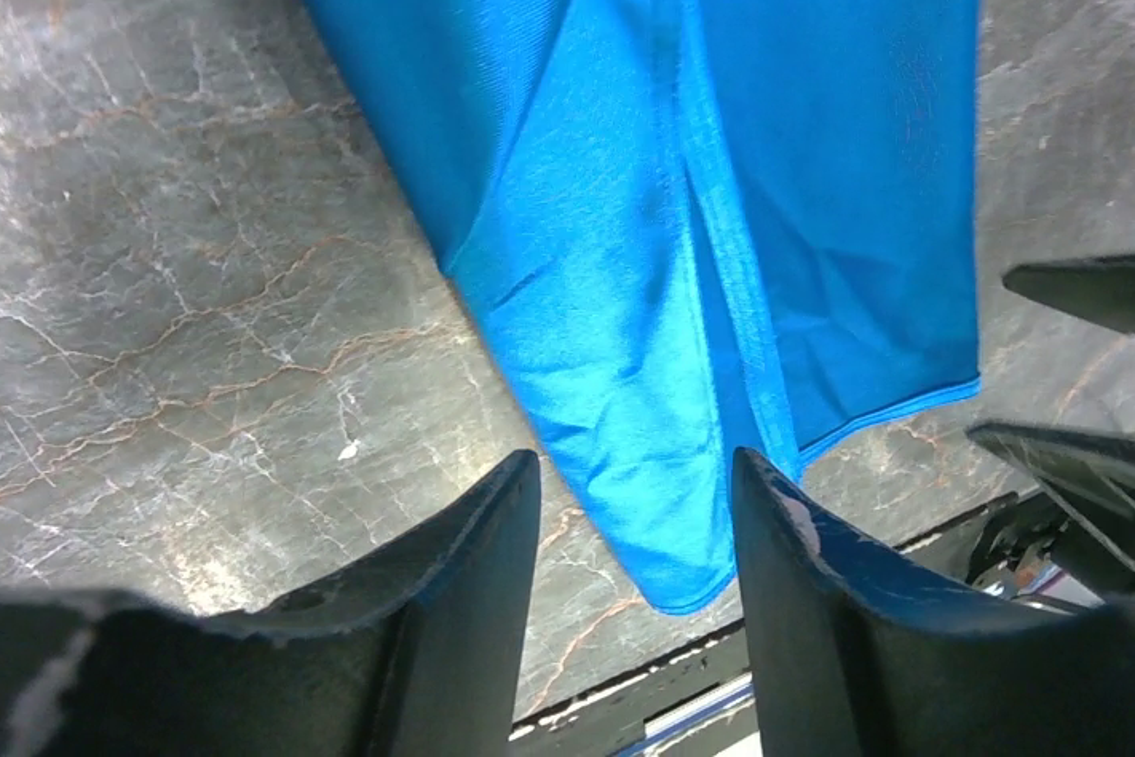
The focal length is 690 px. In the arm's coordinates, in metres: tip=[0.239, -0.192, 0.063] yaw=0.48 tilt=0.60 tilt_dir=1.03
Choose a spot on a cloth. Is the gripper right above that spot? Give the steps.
Cloth: pixel (679, 157)
Going straight down, the gripper lands at: (547, 365)
Gap right in the picture ≈ 0.041 m
Gap up in the picture ≈ 0.048 m
Picture right, in the arm's axes = (cos(yaw), sin(yaw)) = (cos(0.48), sin(0.48)) = (0.887, 0.462)
Picture up, in the arm's axes = (-sin(yaw), cos(yaw)) = (-0.462, 0.887)
Move = gap right × picture right + gap up × picture up = 0.041 × (0.887, 0.462) + 0.048 × (-0.462, 0.887) = (0.014, 0.062) m
Goal = tip + move = (0.239, -0.192) + (0.014, 0.062) = (0.253, -0.130) m
Distance to move = √(0.014² + 0.062²) = 0.064 m
Lined up (within 0.02 m)? 0.064 ≥ 0.02, so no
